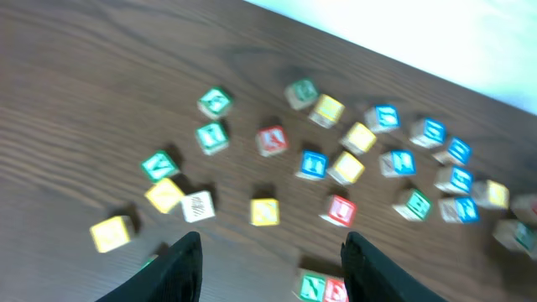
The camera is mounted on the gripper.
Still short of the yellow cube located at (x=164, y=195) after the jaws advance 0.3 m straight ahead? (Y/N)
N
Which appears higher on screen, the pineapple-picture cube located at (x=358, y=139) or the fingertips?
the pineapple-picture cube located at (x=358, y=139)
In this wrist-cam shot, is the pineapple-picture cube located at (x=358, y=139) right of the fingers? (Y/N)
Y
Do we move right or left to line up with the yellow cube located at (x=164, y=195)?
left
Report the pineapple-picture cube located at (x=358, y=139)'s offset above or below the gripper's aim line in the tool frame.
down: 0.077 m
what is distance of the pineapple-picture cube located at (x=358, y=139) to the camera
~0.372 m
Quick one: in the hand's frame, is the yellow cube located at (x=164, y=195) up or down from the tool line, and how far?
down: 0.110 m
